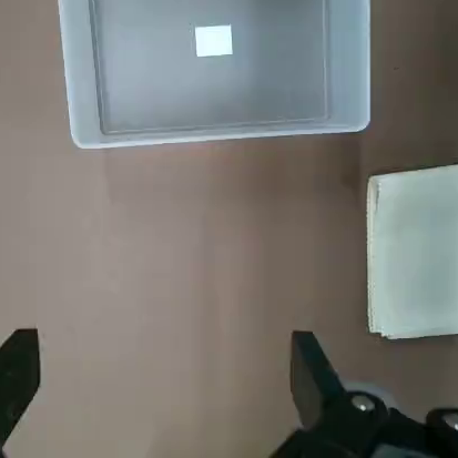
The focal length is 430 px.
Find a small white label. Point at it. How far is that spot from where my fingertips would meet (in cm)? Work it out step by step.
Where the fingertips would meet: pixel (167, 337), depth ≈ 15.6 cm
Small white label: pixel (214, 39), depth ≈ 54.2 cm
Forward = object depth - fingertip depth = 54.2 - 15.6 = 38.6 cm
Right of the fingertips ≈ 3.9 cm
Down from the fingertips ≈ -25.1 cm
Straight-line distance = √(forward² + right² + down²) = √(38.6² + 3.9² + (-25.1)²) = 46.2 cm
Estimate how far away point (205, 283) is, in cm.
59.0
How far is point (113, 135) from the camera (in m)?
0.55
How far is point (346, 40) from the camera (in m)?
0.49
